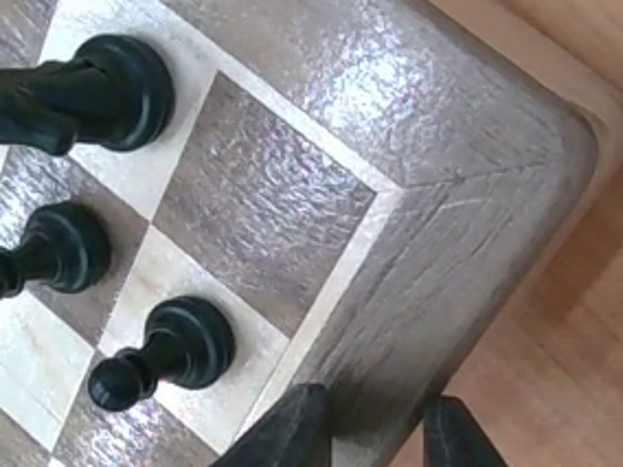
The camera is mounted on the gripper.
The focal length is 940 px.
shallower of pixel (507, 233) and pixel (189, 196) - Pixel (507, 233)
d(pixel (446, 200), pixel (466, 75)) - 1.8 centimeters
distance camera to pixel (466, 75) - 12.9 centimeters
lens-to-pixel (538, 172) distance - 12.8 centimeters
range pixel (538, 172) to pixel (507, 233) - 1.0 centimeters
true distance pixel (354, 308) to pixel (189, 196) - 3.3 centimeters
